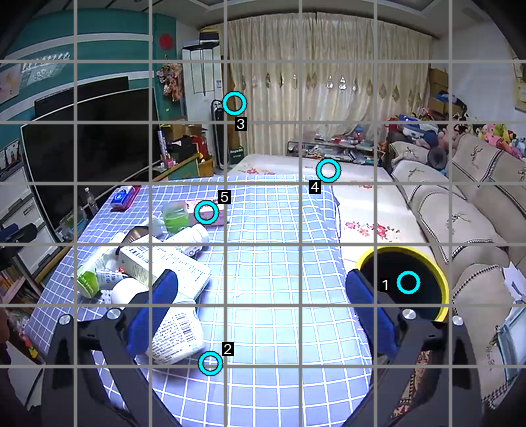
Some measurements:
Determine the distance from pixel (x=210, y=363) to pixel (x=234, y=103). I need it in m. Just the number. 3.06
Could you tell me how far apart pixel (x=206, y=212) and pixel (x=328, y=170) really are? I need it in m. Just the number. 1.90
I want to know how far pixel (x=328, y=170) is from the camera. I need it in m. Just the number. 2.04
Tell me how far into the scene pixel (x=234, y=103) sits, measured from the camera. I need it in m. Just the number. 2.63
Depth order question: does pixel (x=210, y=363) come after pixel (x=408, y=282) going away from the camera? No.
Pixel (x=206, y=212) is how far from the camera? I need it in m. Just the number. 0.39
